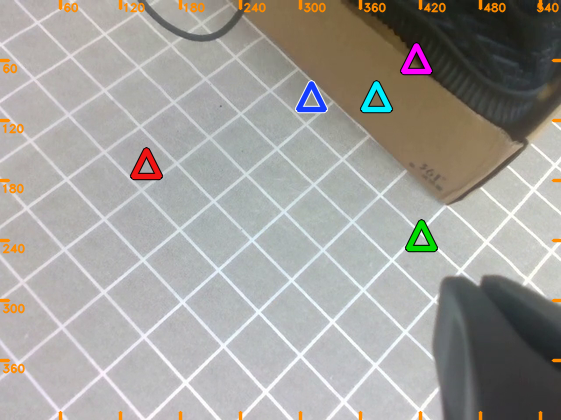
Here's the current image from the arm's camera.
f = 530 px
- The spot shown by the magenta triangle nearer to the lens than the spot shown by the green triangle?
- Yes
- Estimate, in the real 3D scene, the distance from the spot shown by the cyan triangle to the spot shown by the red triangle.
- 20.9 centimeters
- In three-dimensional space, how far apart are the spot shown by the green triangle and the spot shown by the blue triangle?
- 16.9 centimeters
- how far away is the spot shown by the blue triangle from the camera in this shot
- 51.3 centimeters
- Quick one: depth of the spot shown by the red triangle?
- 46.5 centimeters
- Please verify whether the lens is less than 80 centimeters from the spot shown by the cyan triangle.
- Yes
